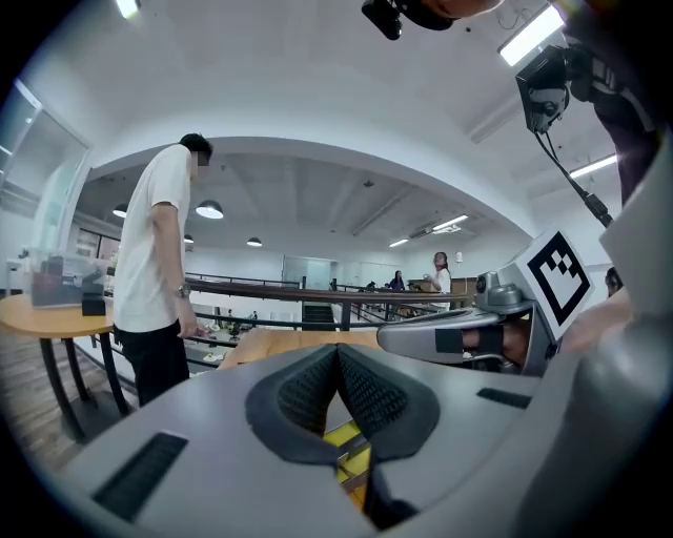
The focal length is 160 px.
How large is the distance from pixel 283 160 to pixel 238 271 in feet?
14.807

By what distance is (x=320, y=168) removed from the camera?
3.186 metres

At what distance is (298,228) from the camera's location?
603.7 centimetres

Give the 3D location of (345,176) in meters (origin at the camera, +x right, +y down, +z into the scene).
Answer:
(0.194, -2.153, 3.402)

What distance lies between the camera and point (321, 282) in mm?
6312

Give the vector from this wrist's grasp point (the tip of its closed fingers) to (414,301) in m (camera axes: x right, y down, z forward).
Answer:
(0.632, 0.220, 1.109)

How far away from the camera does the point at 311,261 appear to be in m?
6.240

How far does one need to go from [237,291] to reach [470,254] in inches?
254.71

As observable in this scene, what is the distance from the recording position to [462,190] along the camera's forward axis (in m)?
1.529

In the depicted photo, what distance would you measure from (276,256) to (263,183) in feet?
9.803

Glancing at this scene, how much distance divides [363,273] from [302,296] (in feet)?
17.943

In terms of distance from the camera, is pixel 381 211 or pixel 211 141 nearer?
pixel 211 141

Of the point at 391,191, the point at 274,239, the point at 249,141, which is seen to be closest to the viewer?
the point at 249,141

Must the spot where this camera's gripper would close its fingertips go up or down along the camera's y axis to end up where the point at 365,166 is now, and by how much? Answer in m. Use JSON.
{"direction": "up", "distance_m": 1.049}

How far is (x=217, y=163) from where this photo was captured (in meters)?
2.625

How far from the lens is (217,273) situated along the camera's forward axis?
17.539 ft

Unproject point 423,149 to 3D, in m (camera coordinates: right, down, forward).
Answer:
(0.990, -1.364, 1.446)

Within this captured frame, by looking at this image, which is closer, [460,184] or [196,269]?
[460,184]

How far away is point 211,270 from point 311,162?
5.462m

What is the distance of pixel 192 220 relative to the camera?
185.54 inches

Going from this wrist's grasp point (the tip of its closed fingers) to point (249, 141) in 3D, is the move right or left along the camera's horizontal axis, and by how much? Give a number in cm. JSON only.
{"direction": "left", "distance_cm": 75.8}

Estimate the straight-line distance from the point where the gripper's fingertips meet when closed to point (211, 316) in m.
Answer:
1.211

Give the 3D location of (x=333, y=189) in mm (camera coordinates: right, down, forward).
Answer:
(-86, -2076, 3946)

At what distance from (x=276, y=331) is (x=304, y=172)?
3606 mm

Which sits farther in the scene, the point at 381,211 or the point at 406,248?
the point at 406,248

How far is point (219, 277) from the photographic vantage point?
5369mm

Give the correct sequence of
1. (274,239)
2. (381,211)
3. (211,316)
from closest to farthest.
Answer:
(211,316) < (381,211) < (274,239)
